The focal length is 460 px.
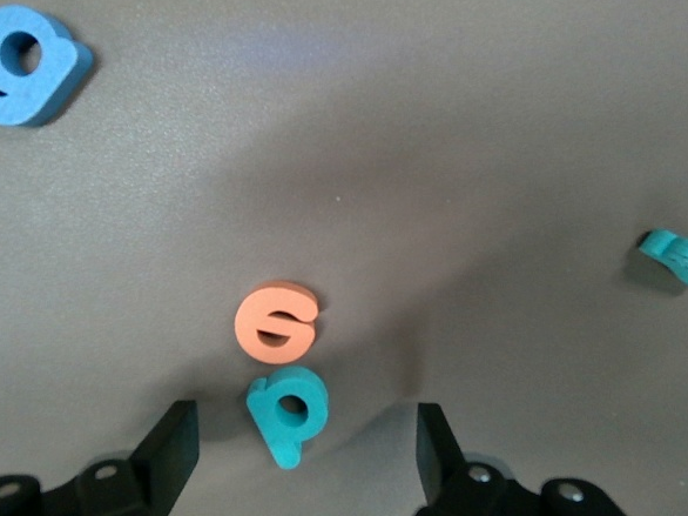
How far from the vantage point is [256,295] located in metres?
0.14

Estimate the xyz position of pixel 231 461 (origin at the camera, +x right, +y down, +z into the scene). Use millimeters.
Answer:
(-40, 73, 162)

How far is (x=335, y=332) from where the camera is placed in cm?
15.3

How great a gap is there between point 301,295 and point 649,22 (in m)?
0.13

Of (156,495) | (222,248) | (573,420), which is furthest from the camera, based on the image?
(573,420)

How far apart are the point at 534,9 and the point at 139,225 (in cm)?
13.7

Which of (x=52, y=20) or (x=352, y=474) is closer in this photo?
(x=52, y=20)

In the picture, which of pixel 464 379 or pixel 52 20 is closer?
pixel 52 20

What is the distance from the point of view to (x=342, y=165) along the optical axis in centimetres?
14.1

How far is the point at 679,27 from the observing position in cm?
13.7

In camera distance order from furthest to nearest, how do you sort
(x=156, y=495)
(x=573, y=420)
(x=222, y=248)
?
(x=573, y=420) > (x=222, y=248) > (x=156, y=495)

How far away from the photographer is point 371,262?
0.15m

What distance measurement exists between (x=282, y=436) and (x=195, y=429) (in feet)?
0.10

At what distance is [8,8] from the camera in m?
0.12

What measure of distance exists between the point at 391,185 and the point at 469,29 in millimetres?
51

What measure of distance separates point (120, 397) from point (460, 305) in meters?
0.12

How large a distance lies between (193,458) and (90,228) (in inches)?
3.21

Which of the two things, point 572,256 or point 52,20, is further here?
point 572,256

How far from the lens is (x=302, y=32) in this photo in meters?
0.13

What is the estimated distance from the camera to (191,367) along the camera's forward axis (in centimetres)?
15.3

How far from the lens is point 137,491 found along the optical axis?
0.339ft

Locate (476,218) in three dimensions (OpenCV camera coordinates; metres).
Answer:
(0.043, -0.013, 0.147)

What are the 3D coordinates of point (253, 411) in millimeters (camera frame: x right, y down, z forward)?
(-30, 50, 149)
